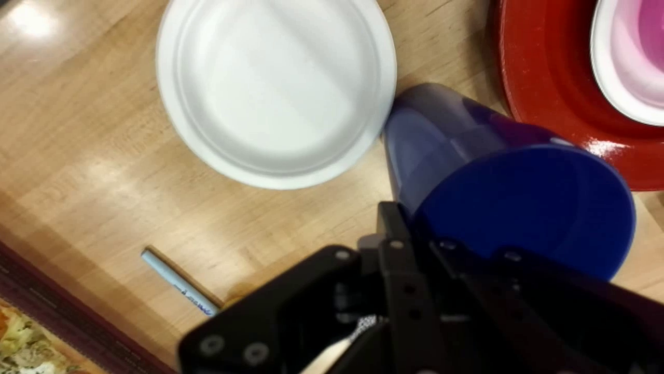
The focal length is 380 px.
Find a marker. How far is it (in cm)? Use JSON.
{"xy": [179, 281], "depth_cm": 33.0}
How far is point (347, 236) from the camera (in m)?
0.321
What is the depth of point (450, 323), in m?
0.094
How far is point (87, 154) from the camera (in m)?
0.286
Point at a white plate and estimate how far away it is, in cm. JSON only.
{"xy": [275, 93], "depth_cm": 26.1}
